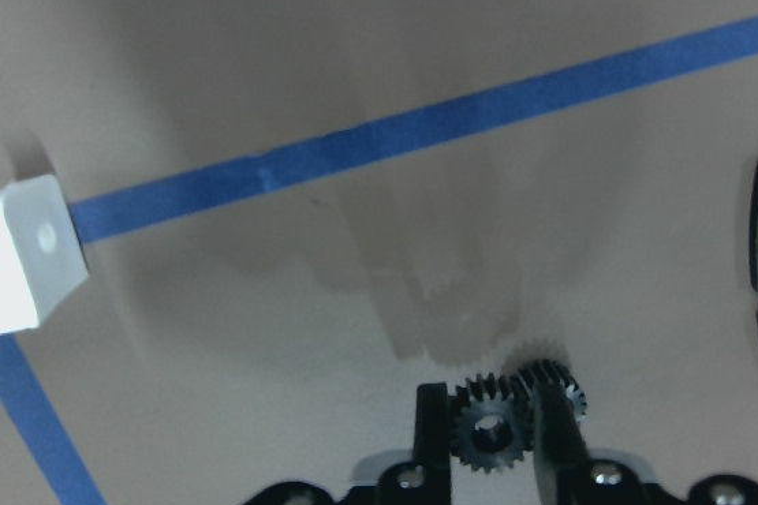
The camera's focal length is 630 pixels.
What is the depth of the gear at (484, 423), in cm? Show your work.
Actual span: about 1.7 cm
Edges: (454, 423), (529, 423)
Span in pixels = 529 - 454 = 75 px
Depth = focal length * actual span / span in pixels = 630 * 1.7 / 75 = 14.3 cm
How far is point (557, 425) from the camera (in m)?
0.135
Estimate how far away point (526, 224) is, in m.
0.168
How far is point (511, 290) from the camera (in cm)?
17.3
